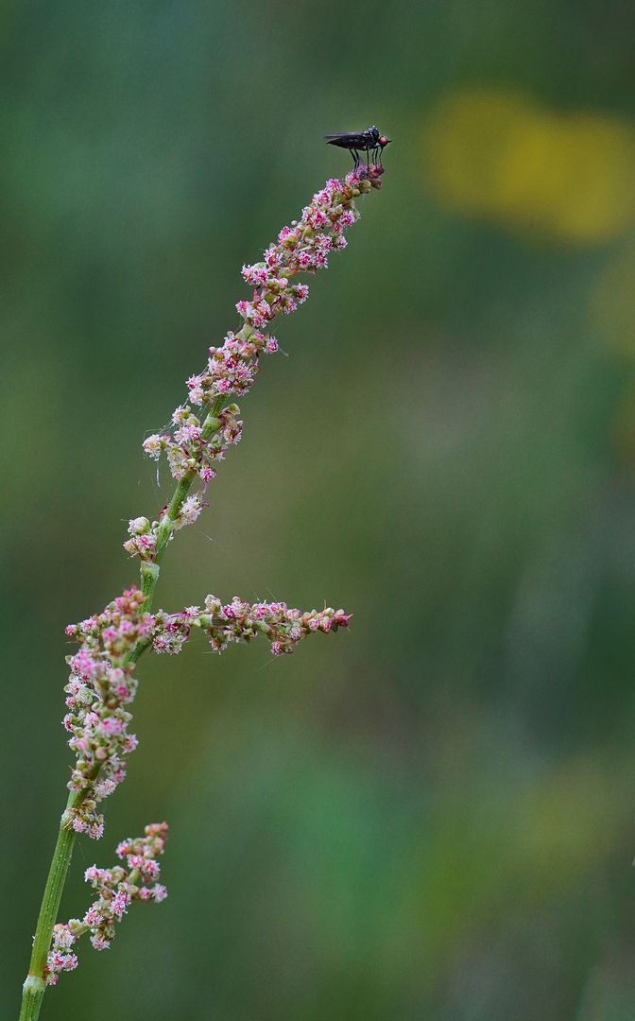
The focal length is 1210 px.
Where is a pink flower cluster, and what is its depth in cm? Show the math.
Position in the image: (250, 343)
Edges: (130, 551), (357, 168)
Span in the image = √((357 - 130)² + (551 - 168)²) = 445 px
Actual span ≈ 3.9 cm
Depth = focal length · actual span / span in the image = 1210 · 3.9 / 445 = 10.6 cm
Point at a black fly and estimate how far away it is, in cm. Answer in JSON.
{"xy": [360, 143], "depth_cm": 12.4}
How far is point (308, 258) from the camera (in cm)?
10.6
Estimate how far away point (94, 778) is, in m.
0.099
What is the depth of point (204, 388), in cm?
10.5
